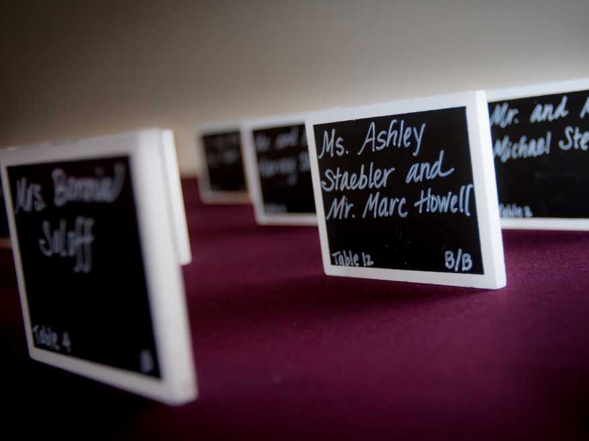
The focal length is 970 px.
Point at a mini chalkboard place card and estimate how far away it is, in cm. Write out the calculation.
Pixel: (408, 192)
Endpoints: (317, 113), (504, 282)
Size in pixels = sqrt((504 - 317)^2 + (282 - 113)^2) = 252 px
Actual size ≈ 11.3 cm
Depth = focal length * actual size / size in pixels = 970 * 11.3 / 252 = 43.5 cm
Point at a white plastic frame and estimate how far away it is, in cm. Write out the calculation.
Pixel: (479, 184)
Endpoints: (364, 106), (503, 286)
Size in pixels = sqrt((503 - 364)^2 + (286 - 106)^2) = 227 px
Actual size ≈ 9.6 cm
Depth = focal length * actual size / size in pixels = 970 * 9.6 / 227 = 41.0 cm
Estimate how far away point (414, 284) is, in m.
0.432
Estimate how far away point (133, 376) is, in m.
0.343
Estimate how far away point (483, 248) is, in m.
0.407
